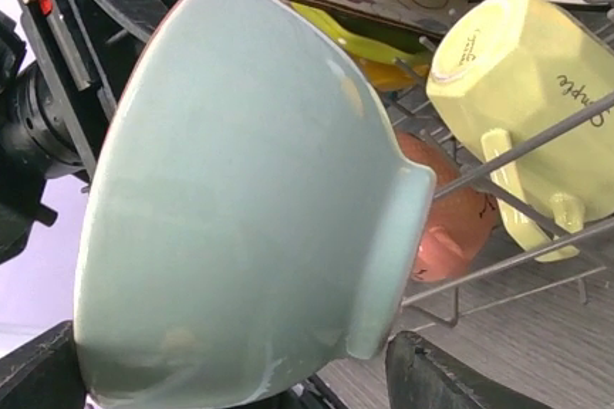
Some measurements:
### Ignoring the half of the frame that the pale-yellow mug is missing from, which half remains to look at, right or left?
right

### Suppose the image is mirrored so that its left and right trade places. Is the pale-yellow mug then on the left or right side?
left

